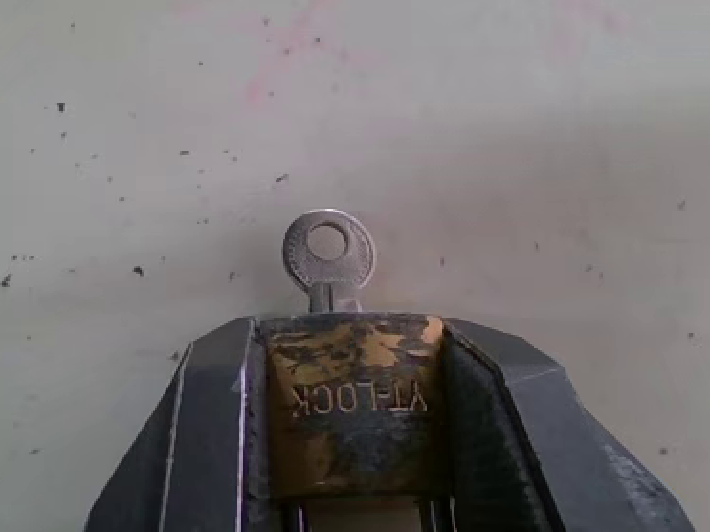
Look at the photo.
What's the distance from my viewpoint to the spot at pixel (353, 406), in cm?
Depth: 9 cm.
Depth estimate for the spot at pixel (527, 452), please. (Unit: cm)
About 7 cm from the camera.
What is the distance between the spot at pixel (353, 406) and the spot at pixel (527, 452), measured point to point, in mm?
It comes to 25 mm.
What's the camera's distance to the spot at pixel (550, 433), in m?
0.07 m.
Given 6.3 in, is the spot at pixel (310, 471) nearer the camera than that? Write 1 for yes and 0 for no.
1
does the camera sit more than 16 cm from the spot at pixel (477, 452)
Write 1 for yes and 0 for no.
0
